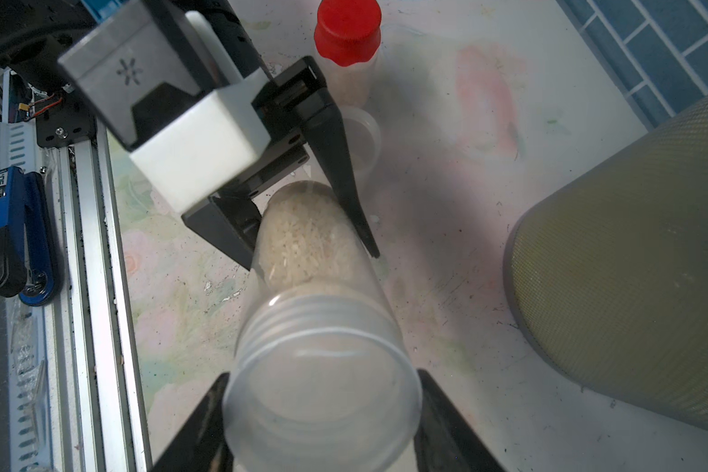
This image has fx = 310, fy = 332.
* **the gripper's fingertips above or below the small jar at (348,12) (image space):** below
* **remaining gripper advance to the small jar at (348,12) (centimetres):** 30.2
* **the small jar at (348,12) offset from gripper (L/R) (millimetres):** right by 32
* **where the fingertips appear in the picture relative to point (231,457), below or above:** above
